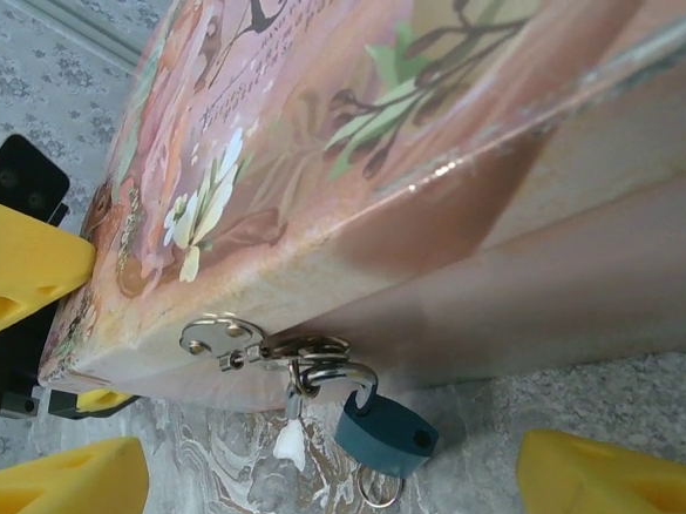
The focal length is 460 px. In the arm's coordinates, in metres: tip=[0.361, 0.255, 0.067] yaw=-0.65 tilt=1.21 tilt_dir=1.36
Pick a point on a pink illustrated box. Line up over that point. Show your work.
Pink illustrated box: pixel (419, 142)
Going straight down, the gripper lands at: (471, 479)
Gap right in the image ~ 0.055 m, ignoring height (the point only appears left of the landing spot because of the viewpoint)
Gap up in the image ~ 0.019 m
Image right, in the arm's axes = (cos(yaw), sin(yaw)) = (cos(-0.65), sin(-0.65)) = (0.796, -0.605)
Image up, in the arm's axes = (-sin(yaw), cos(yaw)) = (0.605, 0.796)
Move = gap right * image right + gap up * image up = 0.055 * (0.796, -0.605) + 0.019 * (0.605, 0.796) = (0.055, -0.018) m
New position = tip + move = (0.361, 0.255) + (0.055, -0.018) = (0.416, 0.237) m
Distance to move = sqrt(0.055**2 + (-0.018)**2) = 0.058 m
Lined up to begin with (within 0.02 m)? 0.058 >= 0.02, so no
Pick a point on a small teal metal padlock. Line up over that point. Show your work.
Small teal metal padlock: pixel (386, 432)
Going straight down, the gripper lands at: (471, 479)
Gap right in the image ~ -0.006 m
Gap up in the image ~ 0.009 m
Image right, in the arm's axes = (cos(yaw), sin(yaw)) = (cos(-0.65), sin(-0.65)) = (0.796, -0.605)
Image up, in the arm's axes = (-sin(yaw), cos(yaw)) = (0.605, 0.796)
Move = gap right * image right + gap up * image up = -0.006 * (0.796, -0.605) + 0.009 * (0.605, 0.796) = (0.001, 0.011) m
New position = tip + move = (0.361, 0.255) + (0.001, 0.011) = (0.362, 0.266) m
Distance to move = sqrt(0.001**2 + 0.011**2) = 0.011 m
Lined up to begin with (within 0.02 m)? 0.011 < 0.02, so yes
